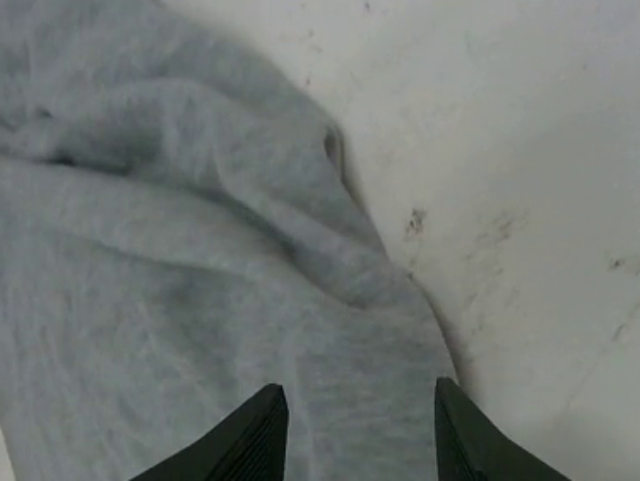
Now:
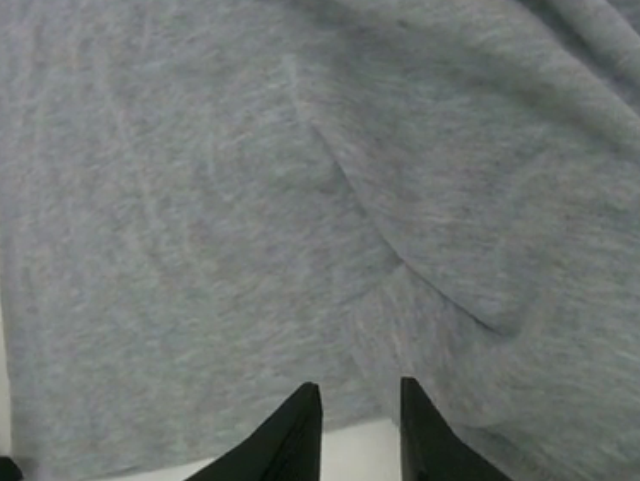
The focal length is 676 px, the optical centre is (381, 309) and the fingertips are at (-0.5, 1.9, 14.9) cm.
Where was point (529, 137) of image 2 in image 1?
[282, 314]
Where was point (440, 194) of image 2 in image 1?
[248, 374]
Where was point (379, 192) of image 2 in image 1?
[206, 387]
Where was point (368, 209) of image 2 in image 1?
[203, 402]
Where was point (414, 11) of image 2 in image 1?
[177, 253]
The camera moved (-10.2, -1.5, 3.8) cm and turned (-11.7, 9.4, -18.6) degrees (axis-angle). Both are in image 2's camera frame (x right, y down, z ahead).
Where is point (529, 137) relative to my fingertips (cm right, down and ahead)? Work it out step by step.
Same point in image 1: (282, 314)
Lens distortion: small
Without the rotation = (282, 314) rotated by (11.7, -9.4, 18.6) degrees = (190, 121)
Shift in x = 190 − 529 = -339 px
Pixels from centre = 190 − 381 = -191 px
Depth = (focal length × move right − pixels from centre × move ahead) ÷ shift = (676 × (-10.2) − (-191) × 3.8) ÷ (-339) = (-6895.2 − (-725.8)) ÷ (-339) = -6169.4 ÷ (-339) = 18.2 cm
Right of the camera = (x − centre x) × depth ÷ focal length = (529 − 381) × 18.2 ÷ 676 = 4.0 cm
Down from the camera = (y − centre y) × depth ÷ focal length = (137 − 309) × 18.2 ÷ 676 = -4.6 cm
Offset = (right, down, depth) − fingertips = (4.0, -4.6, 18.2) − (-0.5, 1.9, 14.9) = (4.5, -6.5, 3.3) cm
Would closing now pinch that exact spot? no
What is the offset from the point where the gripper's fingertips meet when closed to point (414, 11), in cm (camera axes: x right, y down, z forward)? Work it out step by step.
Same point in image 1: (177, 253)
Lens distortion: small
Without the rotation = (177, 253) rotated by (11.7, -9.4, 18.6) degrees = (93, 13)
Shift in x = 93 − 414 = -321 px
Pixels from centre = 93 − 381 = -288 px
Depth = (focal length × move right − pixels from centre × move ahead) ÷ shift = (676 × (-10.2) − (-288) × 3.8) ÷ (-321) = (-6895.2 − (-1094.4)) ÷ (-321) = -5800.8 ÷ (-321) = 18.1 cm
Right of the camera = (x − centre x) × depth ÷ focal length = (414 − 381) × 18.1 ÷ 676 = 0.9 cm
Down from the camera = (y − centre y) × depth ÷ focal length = (11 − 309) × 18.1 ÷ 676 = -8.0 cm
Offset = (right, down, depth) − fingertips = (0.9, -8.0, 18.1) − (-0.5, 1.9, 14.9) = (1.4, -9.9, 3.2) cm
Would closing now pinch that exact spot? no
